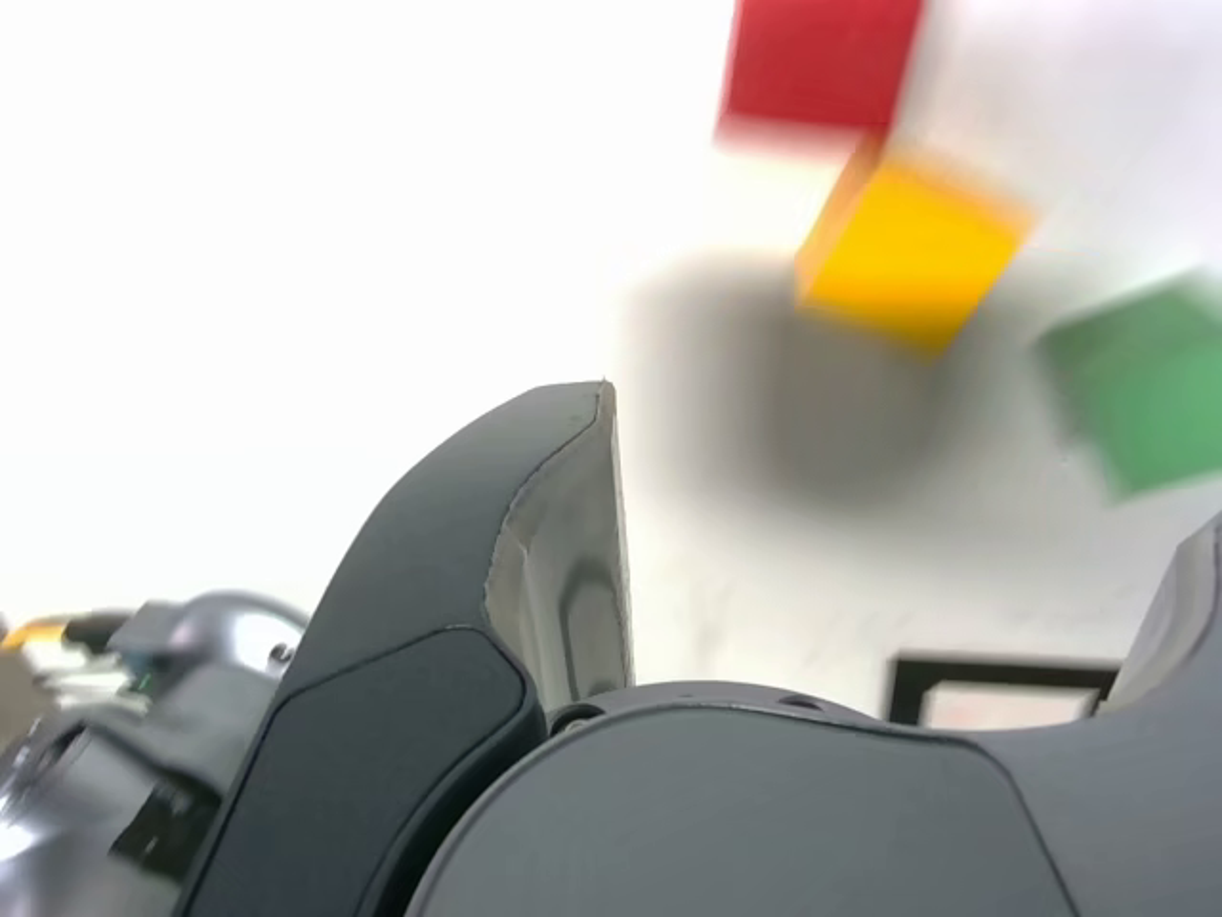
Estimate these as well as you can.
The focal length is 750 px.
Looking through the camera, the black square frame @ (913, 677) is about thirty-two centimetres away.
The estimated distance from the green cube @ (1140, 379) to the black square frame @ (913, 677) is sixteen centimetres.
